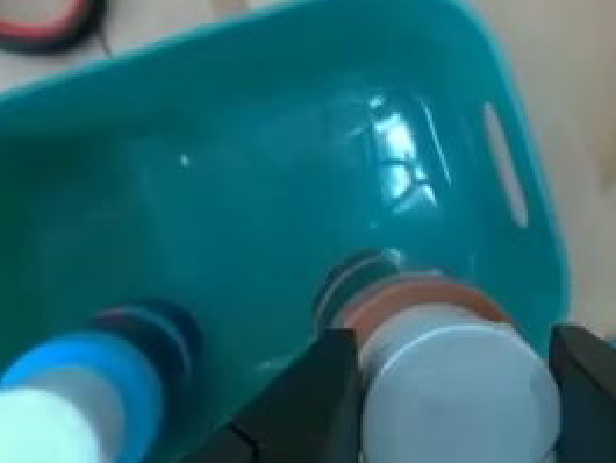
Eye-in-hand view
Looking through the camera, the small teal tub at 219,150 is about 233 mm away.
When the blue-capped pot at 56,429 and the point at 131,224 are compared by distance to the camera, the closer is the blue-capped pot at 56,429.
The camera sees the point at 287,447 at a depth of 70 mm.
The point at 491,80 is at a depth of 181 mm.
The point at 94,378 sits 154 mm from the camera.
